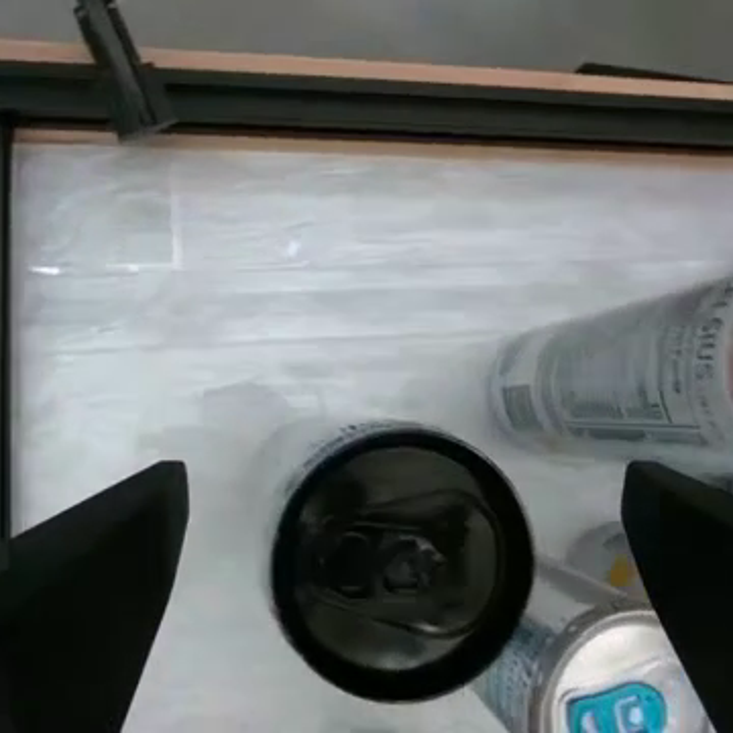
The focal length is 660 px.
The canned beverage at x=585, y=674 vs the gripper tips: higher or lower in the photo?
In the photo, the canned beverage at x=585, y=674 appears lower than the gripper tips.
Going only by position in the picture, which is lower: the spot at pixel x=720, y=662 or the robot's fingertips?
The spot at pixel x=720, y=662 is lower in the picture.
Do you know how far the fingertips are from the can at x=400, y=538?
Estimated at 2.6 cm.
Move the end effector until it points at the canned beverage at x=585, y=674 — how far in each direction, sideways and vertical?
Correction is 4.9 cm right and 6.6 cm down.
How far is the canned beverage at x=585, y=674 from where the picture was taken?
That's 15.7 cm.
